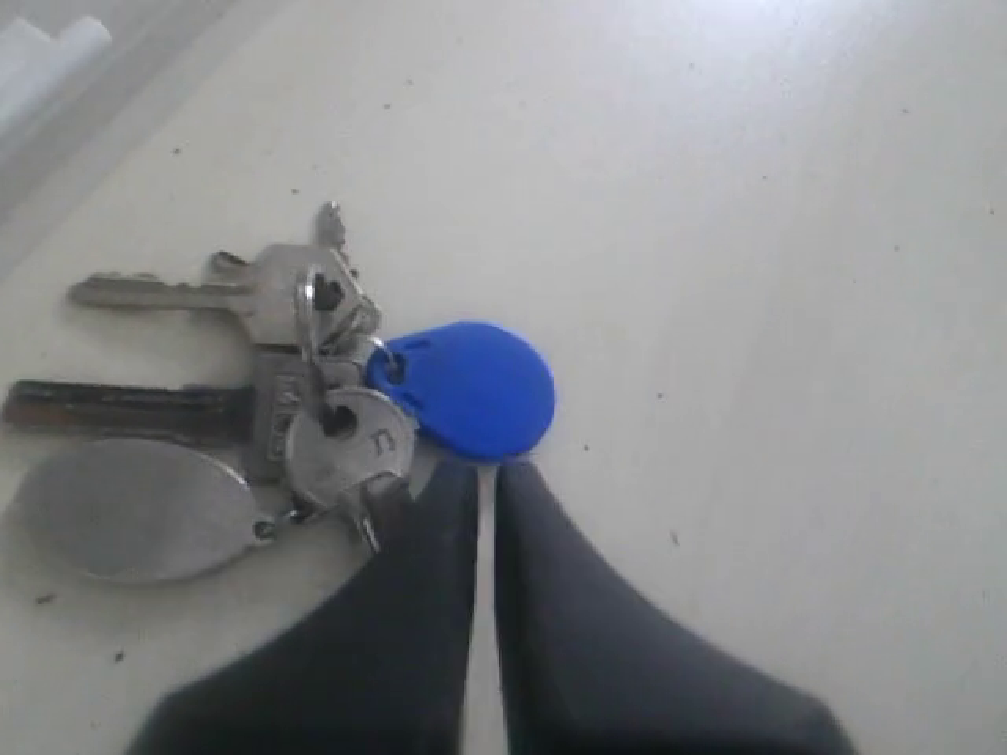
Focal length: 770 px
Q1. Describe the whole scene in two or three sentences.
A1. A bunch of metal keys lies on a pale, speckled surface, together with a blue teardrop-shaped fob and an oval metal tag. Two dark gripper fingers reach in from the bottom of the view, with their tips by the blue fob. Something whitish is partly visible in the top left corner.

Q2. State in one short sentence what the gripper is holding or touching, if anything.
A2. The gripper isn't holding anything, though its tips are right by the lower edge of the blue fob and may be touching it.

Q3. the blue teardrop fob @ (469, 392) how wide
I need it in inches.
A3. 1.3

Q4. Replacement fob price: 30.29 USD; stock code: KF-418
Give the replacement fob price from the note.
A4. 30.29 USD

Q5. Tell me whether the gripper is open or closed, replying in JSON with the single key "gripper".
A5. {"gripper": "closed"}

